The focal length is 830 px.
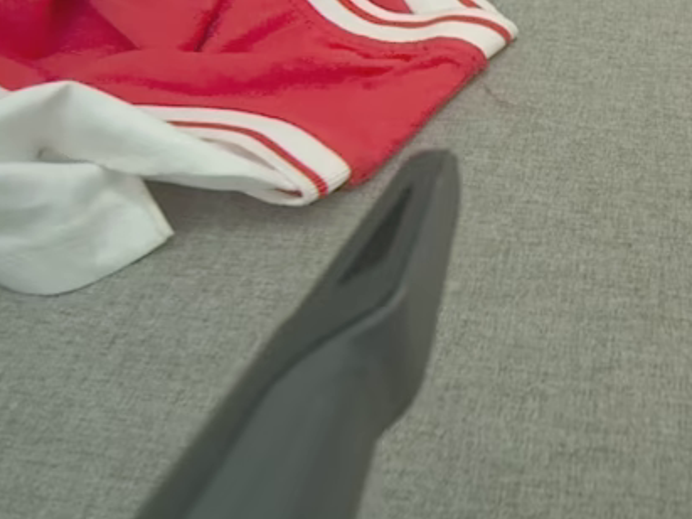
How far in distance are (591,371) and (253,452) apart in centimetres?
12.9

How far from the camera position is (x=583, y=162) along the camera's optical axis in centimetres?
22.4

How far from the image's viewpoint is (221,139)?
23.1cm

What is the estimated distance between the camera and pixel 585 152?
22.7 centimetres

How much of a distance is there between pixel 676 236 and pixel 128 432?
0.440ft

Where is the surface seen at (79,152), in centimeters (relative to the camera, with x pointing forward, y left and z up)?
(22.4, 6.2, 2.7)

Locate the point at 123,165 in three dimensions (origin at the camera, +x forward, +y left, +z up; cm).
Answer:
(22.2, 5.2, 2.4)

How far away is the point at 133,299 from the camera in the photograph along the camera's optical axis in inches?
8.97

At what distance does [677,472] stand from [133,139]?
14.8 cm

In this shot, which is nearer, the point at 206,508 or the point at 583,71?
the point at 206,508

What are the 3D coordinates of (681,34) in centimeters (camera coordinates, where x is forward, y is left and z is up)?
(25.5, -11.0, 7.5)

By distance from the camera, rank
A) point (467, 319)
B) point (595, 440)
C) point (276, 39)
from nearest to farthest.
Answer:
point (595, 440), point (467, 319), point (276, 39)

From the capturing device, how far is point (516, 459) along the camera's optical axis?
0.179m

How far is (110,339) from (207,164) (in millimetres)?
47

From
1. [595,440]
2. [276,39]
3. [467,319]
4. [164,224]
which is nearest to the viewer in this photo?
[595,440]

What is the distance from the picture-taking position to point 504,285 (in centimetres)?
20.5

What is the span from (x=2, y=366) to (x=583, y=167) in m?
0.149

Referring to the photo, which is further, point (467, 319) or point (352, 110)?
point (352, 110)

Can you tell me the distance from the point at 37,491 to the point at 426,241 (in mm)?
138

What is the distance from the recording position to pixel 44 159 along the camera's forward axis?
8.79 inches

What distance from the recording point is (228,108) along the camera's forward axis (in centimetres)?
25.4

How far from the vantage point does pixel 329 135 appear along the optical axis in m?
0.238

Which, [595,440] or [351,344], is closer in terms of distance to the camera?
[351,344]
